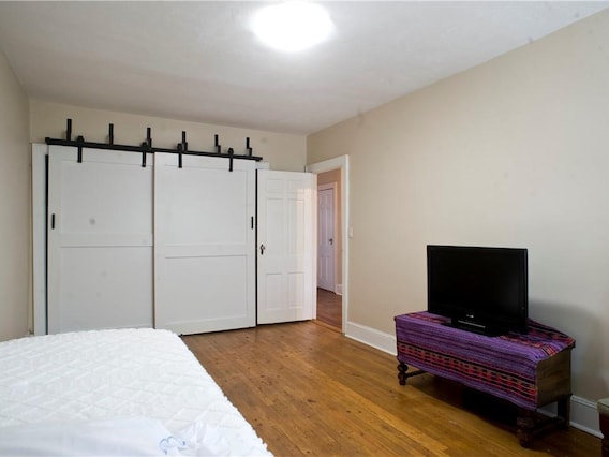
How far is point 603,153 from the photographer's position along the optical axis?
7.44 feet

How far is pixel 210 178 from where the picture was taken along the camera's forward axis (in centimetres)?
459

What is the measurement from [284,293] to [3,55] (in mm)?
3632

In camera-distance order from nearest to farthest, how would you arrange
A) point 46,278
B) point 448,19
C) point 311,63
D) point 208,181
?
point 448,19 < point 311,63 < point 46,278 < point 208,181

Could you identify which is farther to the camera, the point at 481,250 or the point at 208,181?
the point at 208,181

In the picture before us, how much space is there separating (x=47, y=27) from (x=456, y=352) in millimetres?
3398

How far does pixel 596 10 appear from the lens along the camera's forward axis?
2.24 meters

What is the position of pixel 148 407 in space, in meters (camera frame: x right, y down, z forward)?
(-0.57, 0.65, 1.41)

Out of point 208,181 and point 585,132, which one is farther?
point 208,181

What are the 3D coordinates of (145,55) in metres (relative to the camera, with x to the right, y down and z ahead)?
(-1.17, -1.27, 2.81)

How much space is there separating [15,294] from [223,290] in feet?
6.75

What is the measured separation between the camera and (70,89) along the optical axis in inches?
139

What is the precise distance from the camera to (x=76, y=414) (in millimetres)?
1355

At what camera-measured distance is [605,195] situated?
2.26 metres

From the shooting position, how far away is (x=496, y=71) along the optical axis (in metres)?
2.86

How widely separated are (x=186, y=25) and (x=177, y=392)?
211 centimetres

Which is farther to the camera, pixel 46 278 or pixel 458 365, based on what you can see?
pixel 46 278

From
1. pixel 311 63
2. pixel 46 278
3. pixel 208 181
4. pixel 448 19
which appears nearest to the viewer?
pixel 448 19

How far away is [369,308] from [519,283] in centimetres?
192

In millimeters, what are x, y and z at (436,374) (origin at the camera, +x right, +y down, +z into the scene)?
(940, 1040, 2740)

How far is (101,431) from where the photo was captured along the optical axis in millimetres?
1010

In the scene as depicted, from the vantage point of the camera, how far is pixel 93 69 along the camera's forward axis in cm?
307

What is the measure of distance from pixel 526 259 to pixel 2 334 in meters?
3.62
